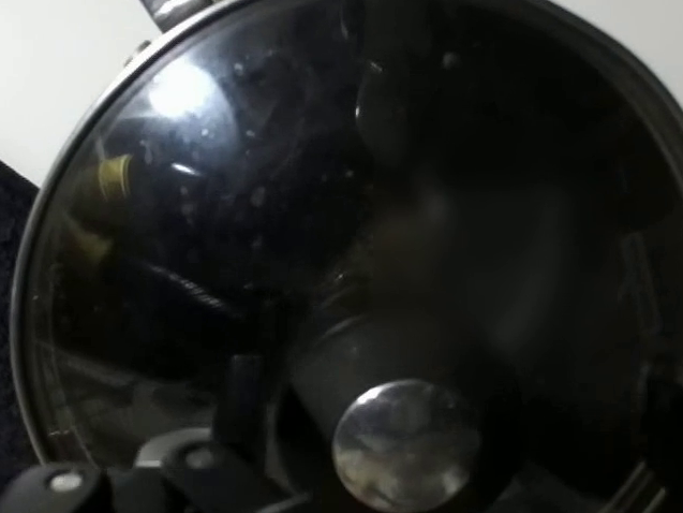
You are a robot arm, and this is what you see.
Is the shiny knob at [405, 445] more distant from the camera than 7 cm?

yep

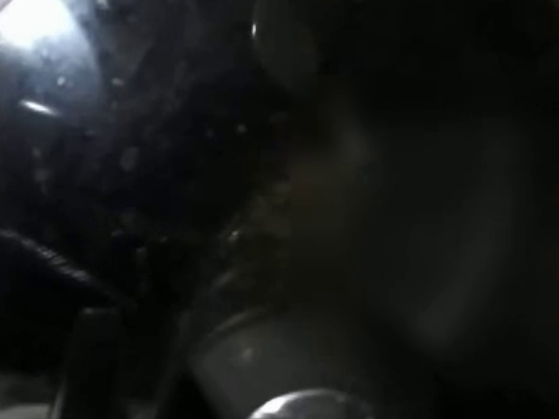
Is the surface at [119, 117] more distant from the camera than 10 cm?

yep

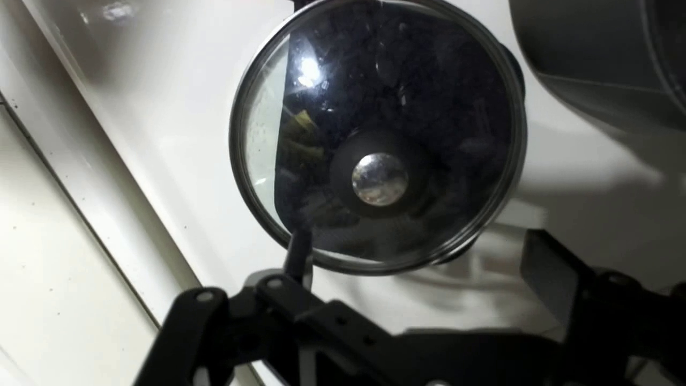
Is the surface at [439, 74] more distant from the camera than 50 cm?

nope

